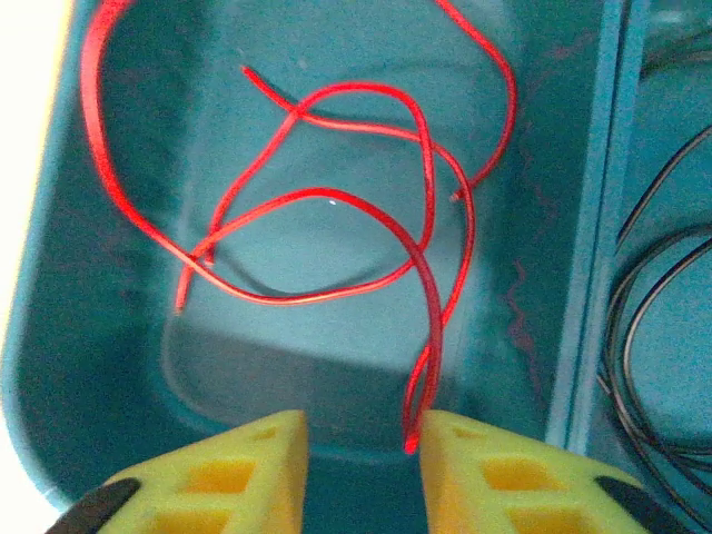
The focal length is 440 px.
**Question:** Distance of the teal bin @ (534, 367) from the lens? (Unit: m)
**Answer:** 0.135

**Question:** Estimate the camera's range to the point at (79, 363). (Unit: m)
**Answer:** 0.148

**Question:** How far is it from the teal bin @ (534, 367) over to the point at (526, 135)? (Unit: m)
**Answer:** 0.097

**Question:** Work out how far the point at (217, 219) is from the camera's viewpoint. (Unit: m)
**Answer:** 0.190

**Question:** does the point at (379, 466) exceed 0.1 metres in distance from the camera
**Answer:** Yes.

**Question:** Distance of the point at (511, 217) relative to the point at (79, 363)? (Unit: m)
**Answer:** 0.170

